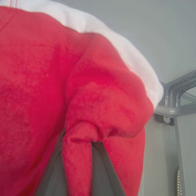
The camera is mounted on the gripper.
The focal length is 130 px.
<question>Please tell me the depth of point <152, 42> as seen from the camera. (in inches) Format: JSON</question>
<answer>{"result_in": 20.5}</answer>
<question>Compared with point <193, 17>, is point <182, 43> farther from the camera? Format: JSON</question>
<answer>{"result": true}</answer>
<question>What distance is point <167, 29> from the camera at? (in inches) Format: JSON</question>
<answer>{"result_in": 18.4}</answer>
